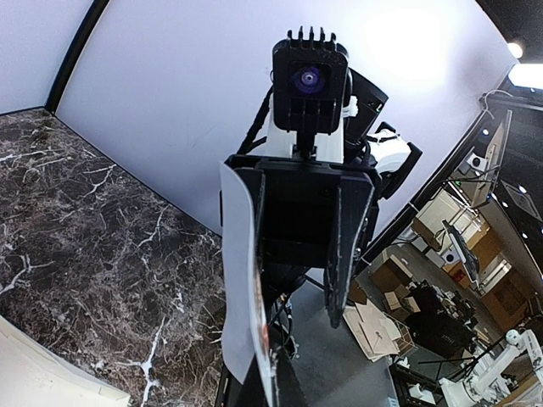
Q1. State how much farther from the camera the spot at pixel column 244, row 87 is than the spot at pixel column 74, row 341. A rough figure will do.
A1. about 366 millimeters

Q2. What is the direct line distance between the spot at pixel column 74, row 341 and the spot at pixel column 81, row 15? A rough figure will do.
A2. about 765 millimeters

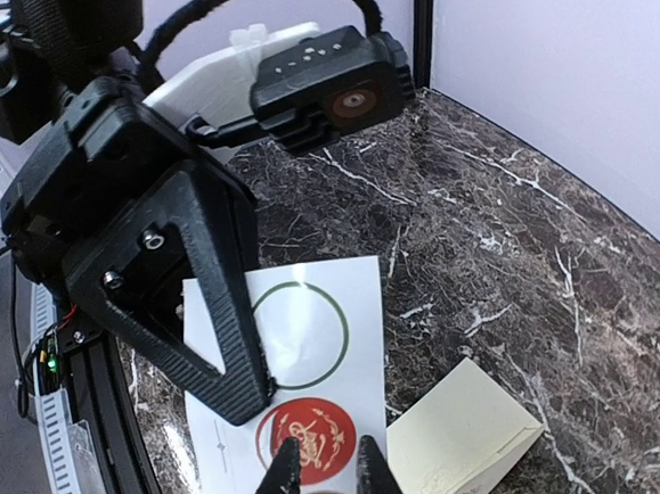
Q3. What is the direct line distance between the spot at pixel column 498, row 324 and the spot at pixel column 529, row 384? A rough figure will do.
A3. about 75 millimeters

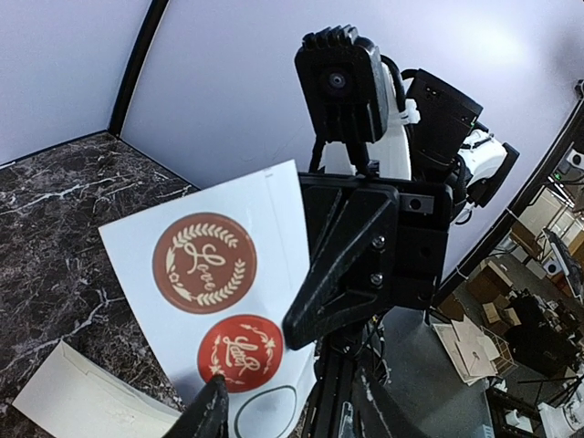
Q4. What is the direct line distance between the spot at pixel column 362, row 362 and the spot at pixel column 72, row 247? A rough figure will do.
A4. about 541 millimeters

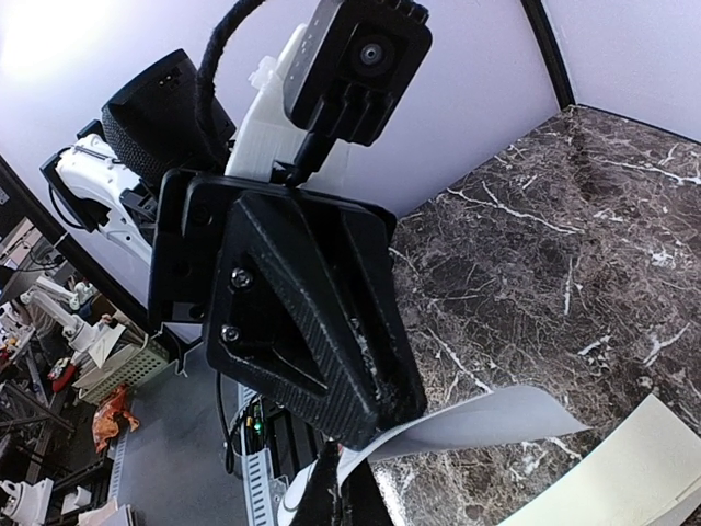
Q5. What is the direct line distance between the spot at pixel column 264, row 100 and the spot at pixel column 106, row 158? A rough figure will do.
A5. about 272 millimeters

